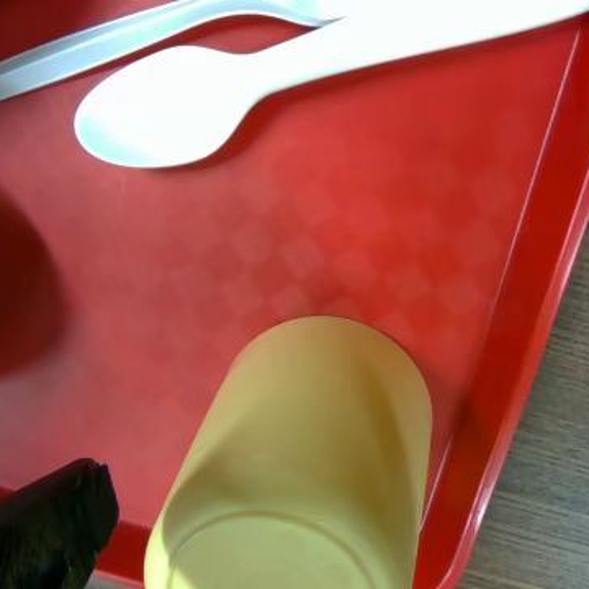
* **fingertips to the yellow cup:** 14 millimetres
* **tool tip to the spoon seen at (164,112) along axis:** 97 millimetres
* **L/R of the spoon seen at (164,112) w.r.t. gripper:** left
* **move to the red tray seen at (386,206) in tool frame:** 9 millimetres to the right, 26 millimetres up, 94 millimetres forward
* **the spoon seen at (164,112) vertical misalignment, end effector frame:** 55 millimetres up
